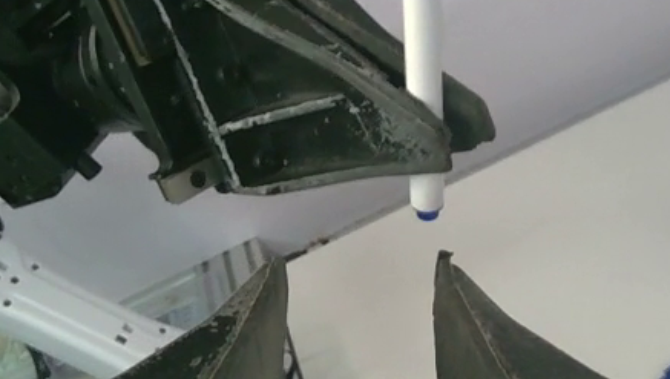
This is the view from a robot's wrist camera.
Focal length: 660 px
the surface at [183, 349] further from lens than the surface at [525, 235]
Nope
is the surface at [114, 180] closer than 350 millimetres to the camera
Nope
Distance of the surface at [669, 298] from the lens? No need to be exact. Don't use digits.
Five hundred ninety-two millimetres
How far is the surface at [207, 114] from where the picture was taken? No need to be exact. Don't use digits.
Two hundred eight millimetres
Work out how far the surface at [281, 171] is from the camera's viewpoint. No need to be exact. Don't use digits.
Two hundred fifteen millimetres
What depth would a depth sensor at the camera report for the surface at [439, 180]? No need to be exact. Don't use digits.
One hundred eighty-two millimetres
